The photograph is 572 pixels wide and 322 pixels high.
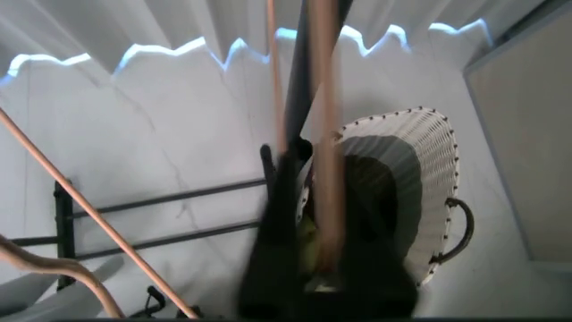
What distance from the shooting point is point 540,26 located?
92.7 centimetres

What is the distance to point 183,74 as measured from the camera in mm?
1124

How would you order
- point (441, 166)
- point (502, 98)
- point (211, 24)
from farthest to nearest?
1. point (502, 98)
2. point (211, 24)
3. point (441, 166)

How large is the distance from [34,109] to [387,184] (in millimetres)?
1303

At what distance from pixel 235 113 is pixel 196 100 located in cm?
15.9

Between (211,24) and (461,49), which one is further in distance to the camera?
(461,49)

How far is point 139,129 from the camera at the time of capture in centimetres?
106.8

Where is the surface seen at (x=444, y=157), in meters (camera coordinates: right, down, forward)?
(0.383, -0.008, 0.684)

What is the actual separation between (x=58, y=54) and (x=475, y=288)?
175.1 centimetres

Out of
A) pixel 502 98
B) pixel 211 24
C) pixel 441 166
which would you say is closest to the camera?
pixel 441 166

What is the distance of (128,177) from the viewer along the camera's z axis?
1.03 metres

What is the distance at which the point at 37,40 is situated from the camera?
0.97 metres

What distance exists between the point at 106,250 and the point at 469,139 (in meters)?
1.42

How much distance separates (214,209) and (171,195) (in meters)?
0.16

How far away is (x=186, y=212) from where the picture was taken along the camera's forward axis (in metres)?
1.02

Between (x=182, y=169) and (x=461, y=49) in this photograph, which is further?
(x=461, y=49)

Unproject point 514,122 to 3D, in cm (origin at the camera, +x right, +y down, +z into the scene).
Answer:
(84.0, -14.2, 104.1)

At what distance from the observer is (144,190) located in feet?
3.36

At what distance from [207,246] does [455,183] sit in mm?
782

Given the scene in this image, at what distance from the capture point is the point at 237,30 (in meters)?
1.04

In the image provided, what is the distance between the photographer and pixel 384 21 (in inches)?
41.65

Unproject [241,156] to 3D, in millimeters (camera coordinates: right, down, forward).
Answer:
(-158, -16, 1074)

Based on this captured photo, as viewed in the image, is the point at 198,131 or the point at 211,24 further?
the point at 198,131
